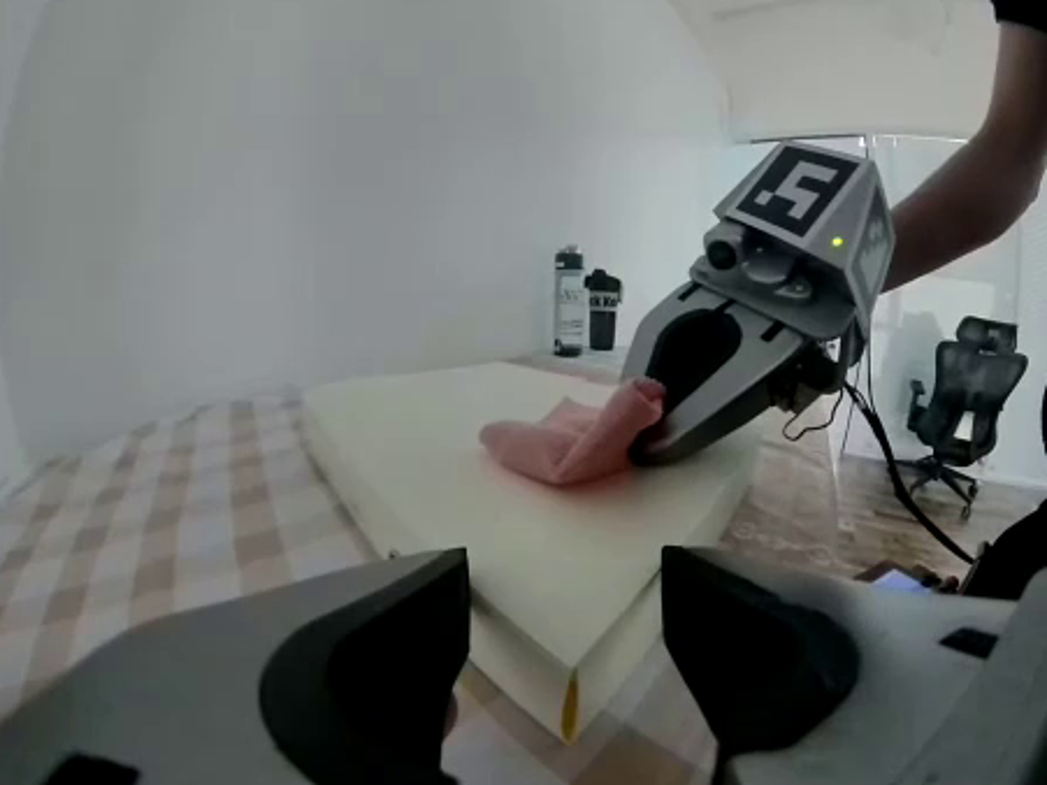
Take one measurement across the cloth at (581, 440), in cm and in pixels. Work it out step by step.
True span: about 8.3 cm
Edge pixels: (500, 465), (660, 417)
Span in the image = sqrt((660 - 500)^2 + (465 - 417)^2) = 167 px
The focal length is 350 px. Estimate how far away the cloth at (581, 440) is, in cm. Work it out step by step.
Depth = focal length * true span / span in the image = 350 * 8.3 / 167 = 17.4 cm
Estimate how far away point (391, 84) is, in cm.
48.1
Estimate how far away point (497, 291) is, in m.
0.77
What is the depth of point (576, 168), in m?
0.88
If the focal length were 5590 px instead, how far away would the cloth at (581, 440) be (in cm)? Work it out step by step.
Depth = focal length * true span / span in the image = 5590 * 8.3 / 167 = 277.8 cm
